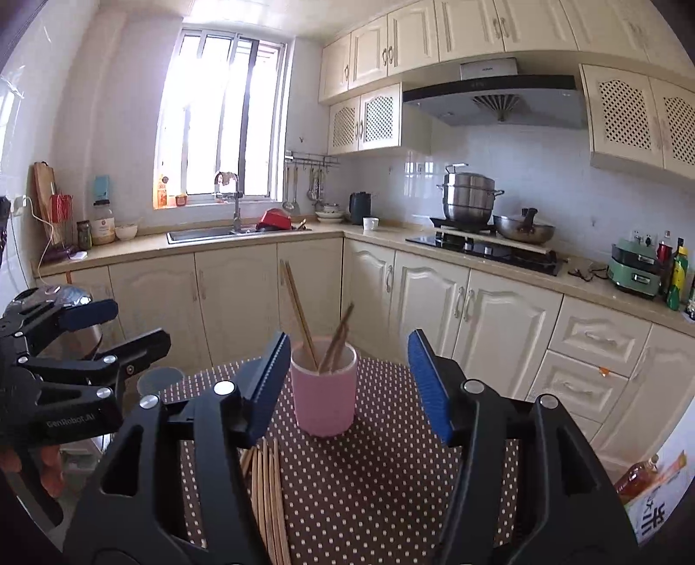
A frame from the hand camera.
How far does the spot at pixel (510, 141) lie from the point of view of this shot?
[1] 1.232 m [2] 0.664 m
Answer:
[1]
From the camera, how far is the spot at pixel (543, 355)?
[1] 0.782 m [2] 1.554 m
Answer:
[1]
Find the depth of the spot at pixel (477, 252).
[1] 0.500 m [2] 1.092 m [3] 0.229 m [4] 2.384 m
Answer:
[2]
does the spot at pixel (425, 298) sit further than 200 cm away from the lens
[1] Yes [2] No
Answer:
[2]
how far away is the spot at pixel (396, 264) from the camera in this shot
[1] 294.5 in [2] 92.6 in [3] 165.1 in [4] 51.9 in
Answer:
[4]
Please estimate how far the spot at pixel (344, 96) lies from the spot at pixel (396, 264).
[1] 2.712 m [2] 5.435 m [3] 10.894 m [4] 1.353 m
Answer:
[4]
